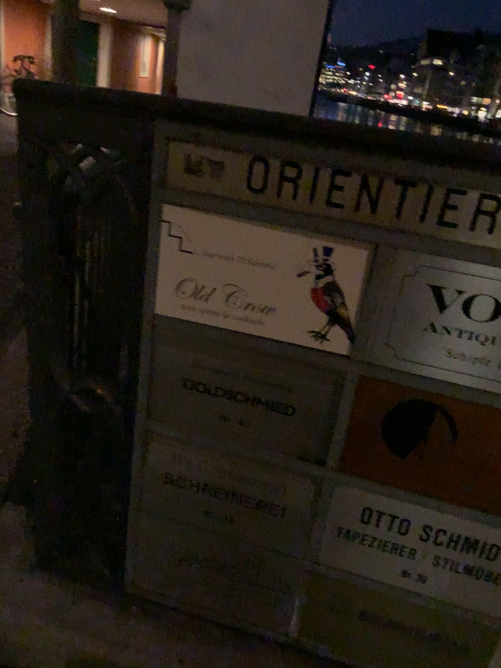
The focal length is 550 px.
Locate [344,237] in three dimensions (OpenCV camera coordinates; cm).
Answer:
(13, -13, 79)

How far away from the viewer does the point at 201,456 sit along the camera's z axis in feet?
3.25

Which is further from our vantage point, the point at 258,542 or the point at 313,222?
the point at 258,542

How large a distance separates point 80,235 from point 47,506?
2.74 ft

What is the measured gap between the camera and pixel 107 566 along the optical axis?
4.74ft

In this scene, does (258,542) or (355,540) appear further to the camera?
(258,542)

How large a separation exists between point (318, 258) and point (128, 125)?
35 centimetres

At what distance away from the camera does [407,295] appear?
0.78m

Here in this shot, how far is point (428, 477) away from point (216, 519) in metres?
0.39

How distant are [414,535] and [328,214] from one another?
1.81ft

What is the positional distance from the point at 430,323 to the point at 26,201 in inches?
26.8

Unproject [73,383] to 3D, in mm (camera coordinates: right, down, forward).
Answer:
(-347, 112, 1090)

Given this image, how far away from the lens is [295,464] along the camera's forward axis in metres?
0.95

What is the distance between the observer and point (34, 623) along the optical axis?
114cm

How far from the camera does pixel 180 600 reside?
3.71 feet

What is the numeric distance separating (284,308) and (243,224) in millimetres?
141

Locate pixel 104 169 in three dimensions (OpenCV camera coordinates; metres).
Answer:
(-0.24, -0.26, 0.92)

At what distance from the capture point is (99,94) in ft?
2.71

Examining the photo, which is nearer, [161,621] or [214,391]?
[214,391]

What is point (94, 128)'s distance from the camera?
86cm

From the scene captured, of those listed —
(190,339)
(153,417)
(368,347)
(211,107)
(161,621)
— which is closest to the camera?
(211,107)

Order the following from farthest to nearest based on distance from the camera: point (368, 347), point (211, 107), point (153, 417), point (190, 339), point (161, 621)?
point (161, 621) > point (153, 417) > point (190, 339) > point (368, 347) > point (211, 107)

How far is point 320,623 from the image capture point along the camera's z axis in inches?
41.1
